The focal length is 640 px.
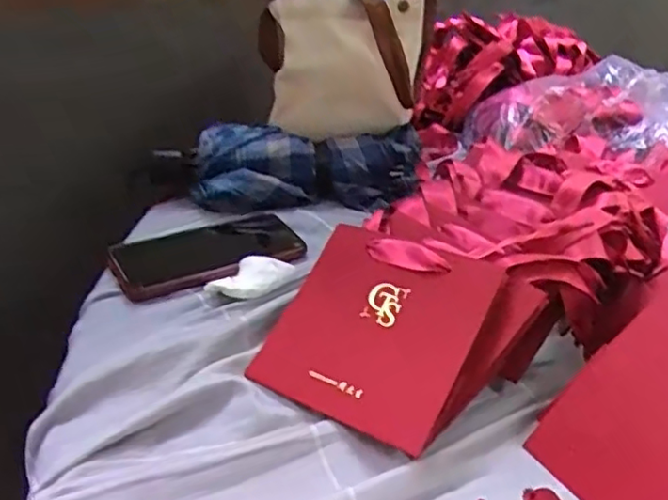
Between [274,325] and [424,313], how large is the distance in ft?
0.38

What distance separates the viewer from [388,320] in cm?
44.3

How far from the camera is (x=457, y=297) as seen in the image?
0.43 meters

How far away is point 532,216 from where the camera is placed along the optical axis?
0.51 m

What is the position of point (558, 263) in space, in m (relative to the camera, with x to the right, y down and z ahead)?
(0.156, 0.009, 0.441)

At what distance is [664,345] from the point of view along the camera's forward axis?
411 mm

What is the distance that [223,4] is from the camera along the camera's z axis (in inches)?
25.48

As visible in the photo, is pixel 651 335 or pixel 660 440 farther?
pixel 651 335

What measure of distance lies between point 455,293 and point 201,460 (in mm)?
195

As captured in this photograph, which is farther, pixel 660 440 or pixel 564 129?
pixel 564 129

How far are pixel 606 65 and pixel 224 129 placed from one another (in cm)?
43.4

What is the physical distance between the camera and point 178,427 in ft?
1.32

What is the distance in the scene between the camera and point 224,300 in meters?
0.51

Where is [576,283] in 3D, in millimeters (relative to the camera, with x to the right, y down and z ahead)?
(171, 24, 447)

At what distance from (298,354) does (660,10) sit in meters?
1.20

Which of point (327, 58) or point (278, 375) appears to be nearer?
point (278, 375)

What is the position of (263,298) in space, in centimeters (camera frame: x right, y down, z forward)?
(-5.5, 3.8, 50.3)

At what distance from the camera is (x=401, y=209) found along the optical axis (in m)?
0.51

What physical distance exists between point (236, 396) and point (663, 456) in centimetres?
26.5

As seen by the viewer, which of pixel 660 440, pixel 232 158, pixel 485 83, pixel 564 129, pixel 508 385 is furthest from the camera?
pixel 485 83

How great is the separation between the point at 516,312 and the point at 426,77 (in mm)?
512

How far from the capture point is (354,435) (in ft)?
1.33

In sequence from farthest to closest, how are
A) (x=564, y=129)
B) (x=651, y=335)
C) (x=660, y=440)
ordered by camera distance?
(x=564, y=129)
(x=651, y=335)
(x=660, y=440)
